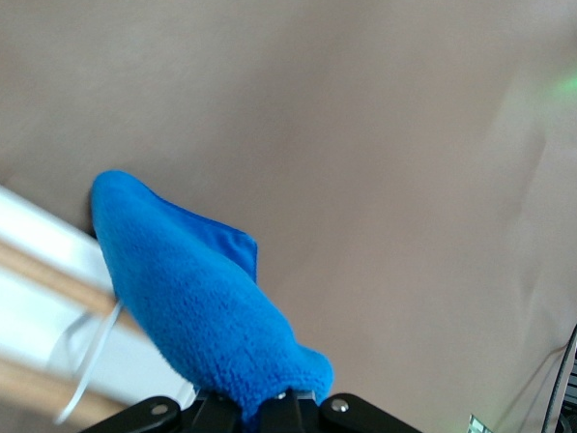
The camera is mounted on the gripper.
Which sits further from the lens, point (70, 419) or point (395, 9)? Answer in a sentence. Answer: Point (395, 9) lies farther out.
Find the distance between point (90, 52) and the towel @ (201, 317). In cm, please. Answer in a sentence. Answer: It's about 28 centimetres.
